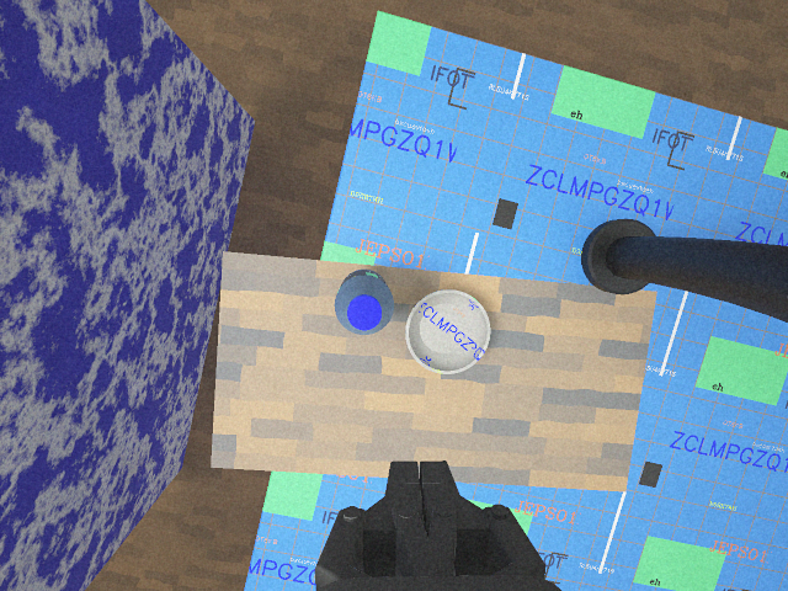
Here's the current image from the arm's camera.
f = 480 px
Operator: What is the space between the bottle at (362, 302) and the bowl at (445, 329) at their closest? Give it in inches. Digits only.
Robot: 1.1
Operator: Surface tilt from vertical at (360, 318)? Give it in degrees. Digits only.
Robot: 90
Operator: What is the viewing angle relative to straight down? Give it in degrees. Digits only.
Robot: 8
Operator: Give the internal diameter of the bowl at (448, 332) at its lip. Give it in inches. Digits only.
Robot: 3.6
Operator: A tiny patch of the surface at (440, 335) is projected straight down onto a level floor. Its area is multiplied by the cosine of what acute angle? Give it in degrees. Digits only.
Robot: 0
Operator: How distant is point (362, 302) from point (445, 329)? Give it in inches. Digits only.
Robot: 7.6
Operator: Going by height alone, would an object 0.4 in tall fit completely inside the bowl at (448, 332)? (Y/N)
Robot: Y
